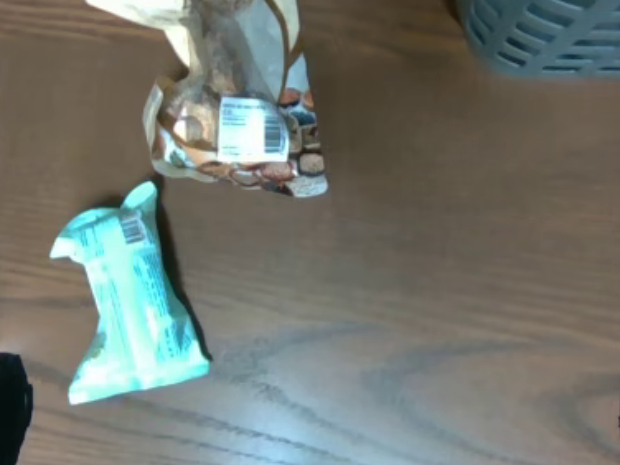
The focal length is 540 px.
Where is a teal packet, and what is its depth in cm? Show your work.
Location: (144, 355)
Opposite edges: (88, 211), (141, 390)
Apparent size = sqrt((141 - 88)**2 + (390 - 211)**2) = 187 px
Real size ~ 11.8 cm
Depth = focal length * real size / apparent size = 540 * 11.8 / 187 = 34.1 cm
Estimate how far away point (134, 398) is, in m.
0.36
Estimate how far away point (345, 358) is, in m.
0.35
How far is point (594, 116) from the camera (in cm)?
34.9
